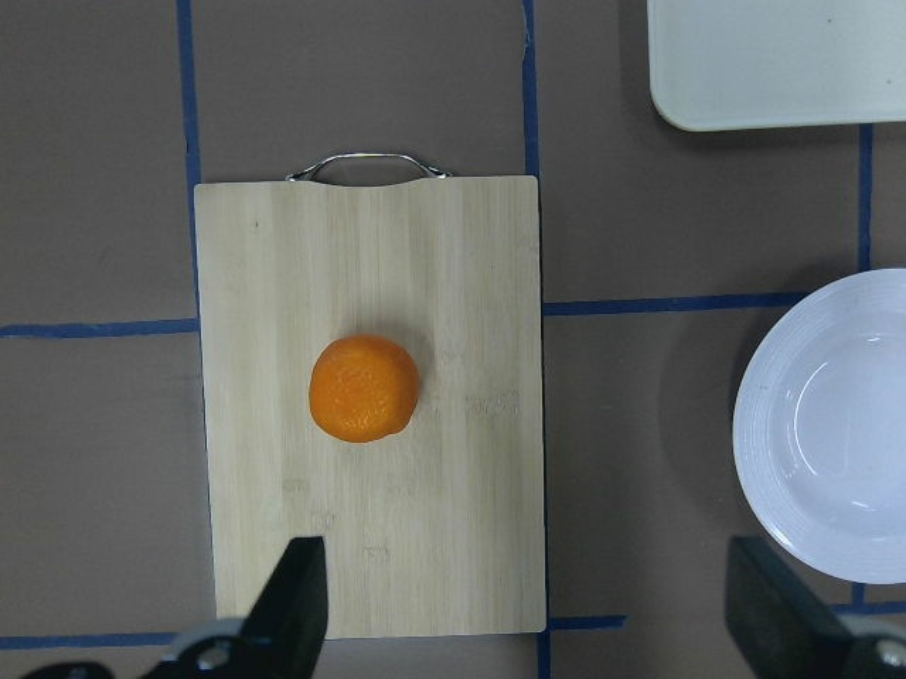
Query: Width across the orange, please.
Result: 7.2 centimeters
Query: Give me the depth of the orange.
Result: 41.2 centimeters
